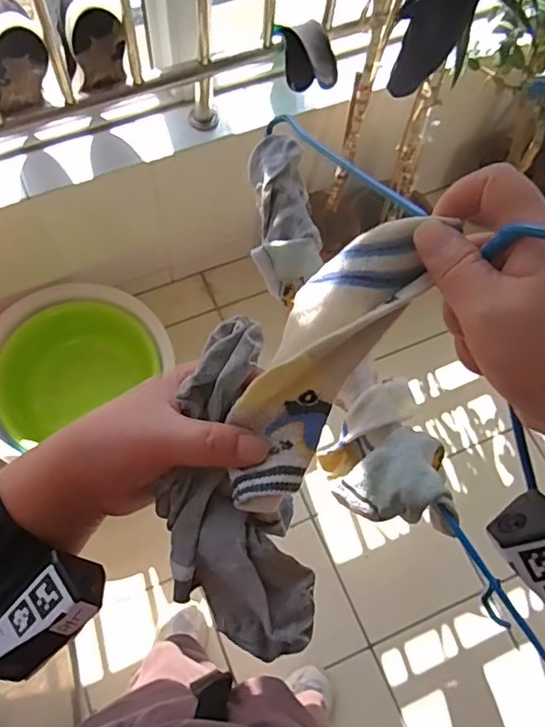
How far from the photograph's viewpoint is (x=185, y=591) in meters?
0.284

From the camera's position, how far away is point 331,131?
4.168 feet

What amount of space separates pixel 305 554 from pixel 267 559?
1123 millimetres

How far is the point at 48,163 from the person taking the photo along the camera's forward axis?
1.104 metres

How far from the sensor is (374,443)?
390 mm

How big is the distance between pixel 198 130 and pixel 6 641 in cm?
110.5

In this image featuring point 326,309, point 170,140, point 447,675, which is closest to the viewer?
point 326,309

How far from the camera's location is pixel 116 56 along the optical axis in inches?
36.98

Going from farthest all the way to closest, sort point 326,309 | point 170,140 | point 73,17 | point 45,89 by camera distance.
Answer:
1. point 170,140
2. point 45,89
3. point 73,17
4. point 326,309

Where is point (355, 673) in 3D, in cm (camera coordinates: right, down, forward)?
(18.1, 68.3, 123.1)

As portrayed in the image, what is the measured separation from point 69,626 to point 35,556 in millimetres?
42

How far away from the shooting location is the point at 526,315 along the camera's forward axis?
0.214 m

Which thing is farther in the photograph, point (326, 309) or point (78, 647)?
point (78, 647)

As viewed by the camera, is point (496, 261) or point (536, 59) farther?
point (536, 59)

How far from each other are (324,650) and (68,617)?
115.8 centimetres

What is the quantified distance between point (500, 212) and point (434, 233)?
0.027 meters

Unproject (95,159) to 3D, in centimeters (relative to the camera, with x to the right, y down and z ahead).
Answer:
(-37.5, -43.1, 115.5)

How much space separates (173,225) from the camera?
54.68 inches

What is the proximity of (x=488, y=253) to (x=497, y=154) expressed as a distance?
1.504 m

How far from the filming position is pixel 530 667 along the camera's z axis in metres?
1.282

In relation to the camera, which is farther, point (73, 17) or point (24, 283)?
point (24, 283)

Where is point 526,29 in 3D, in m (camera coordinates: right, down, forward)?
(0.488, -0.645, 1.106)

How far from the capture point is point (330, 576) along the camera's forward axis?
1320 mm
